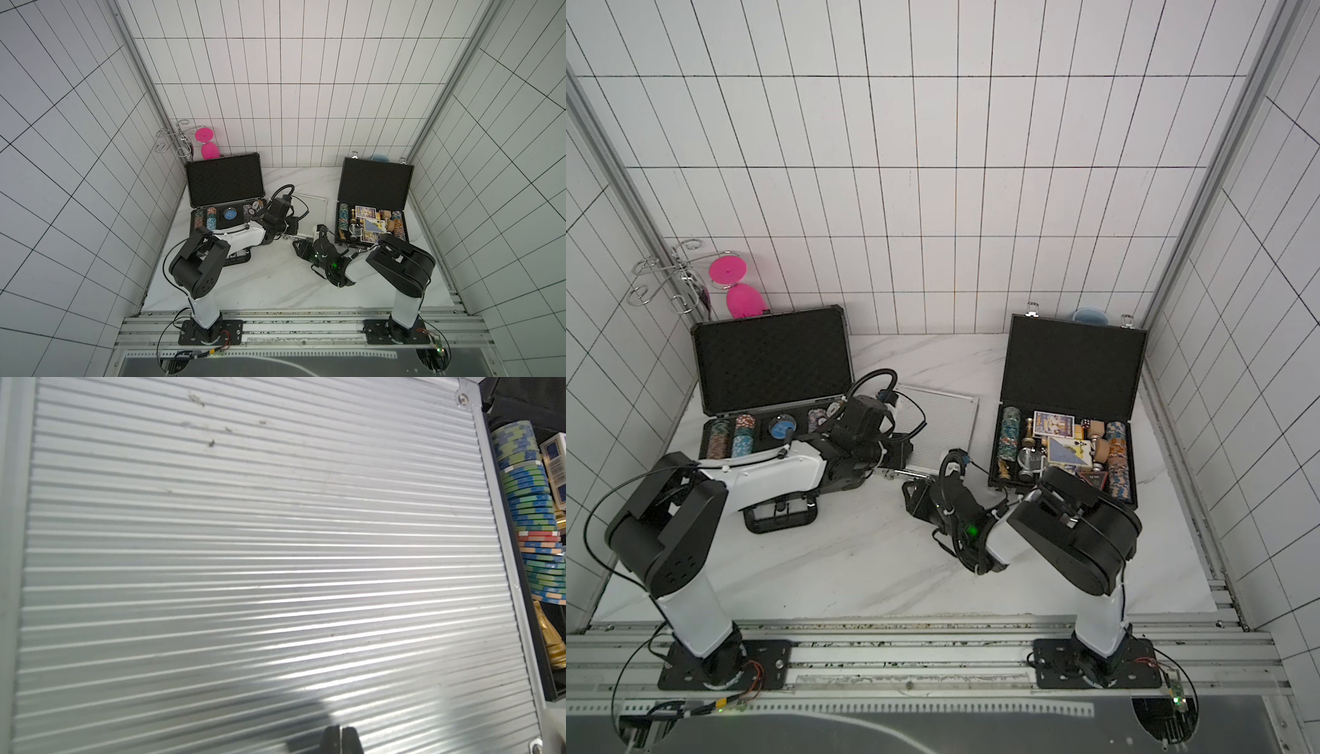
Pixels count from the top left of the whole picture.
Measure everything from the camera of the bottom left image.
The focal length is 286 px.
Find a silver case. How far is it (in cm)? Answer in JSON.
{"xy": [243, 542], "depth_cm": 10.2}
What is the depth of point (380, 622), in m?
0.118
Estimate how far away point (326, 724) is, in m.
0.101
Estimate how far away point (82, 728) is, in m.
0.076
